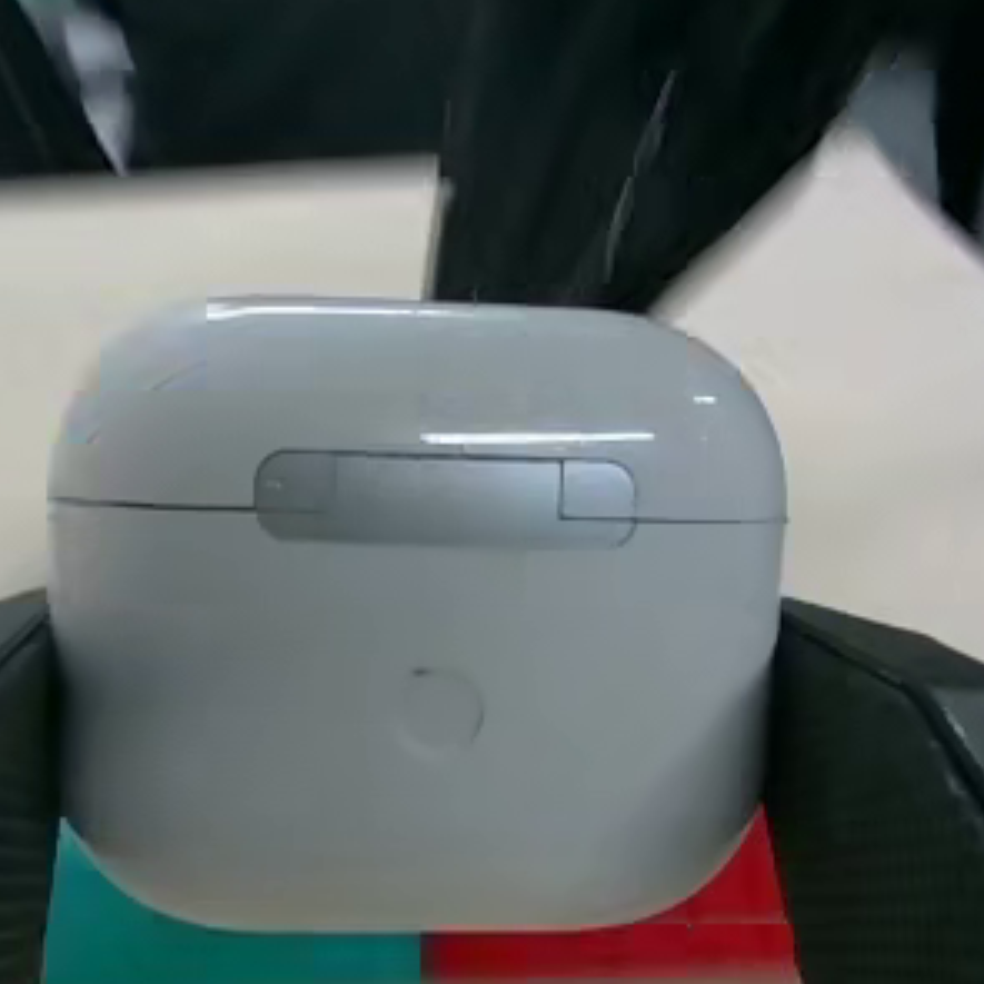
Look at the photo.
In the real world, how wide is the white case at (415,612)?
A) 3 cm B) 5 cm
B)
